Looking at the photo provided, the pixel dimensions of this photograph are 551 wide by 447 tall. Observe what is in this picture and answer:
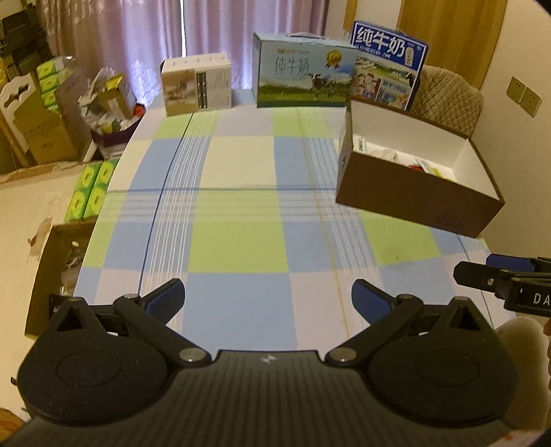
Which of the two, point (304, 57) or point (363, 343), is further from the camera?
point (304, 57)

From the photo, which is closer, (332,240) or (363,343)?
(363,343)

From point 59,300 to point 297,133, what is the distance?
759mm

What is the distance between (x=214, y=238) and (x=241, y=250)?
4.9 centimetres

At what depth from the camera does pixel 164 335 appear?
67 mm

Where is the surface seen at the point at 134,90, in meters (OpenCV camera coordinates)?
(-0.891, -0.859, 1.371)

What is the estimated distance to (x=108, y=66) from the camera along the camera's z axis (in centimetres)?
118.9

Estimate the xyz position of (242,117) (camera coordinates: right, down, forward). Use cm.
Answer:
(-6.8, -26.7, 63.3)

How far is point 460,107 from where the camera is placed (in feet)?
2.434

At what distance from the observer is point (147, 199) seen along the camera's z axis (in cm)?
44.1

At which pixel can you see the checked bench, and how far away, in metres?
(241, 241), 0.401 metres

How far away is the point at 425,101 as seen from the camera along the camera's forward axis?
73.1 cm

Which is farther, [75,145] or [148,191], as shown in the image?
[75,145]

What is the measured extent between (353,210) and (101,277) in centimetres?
44.8

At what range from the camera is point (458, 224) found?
41.6 centimetres

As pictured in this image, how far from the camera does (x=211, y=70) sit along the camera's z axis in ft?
1.821

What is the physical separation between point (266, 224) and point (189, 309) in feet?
0.606

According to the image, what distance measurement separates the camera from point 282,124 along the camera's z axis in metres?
0.622
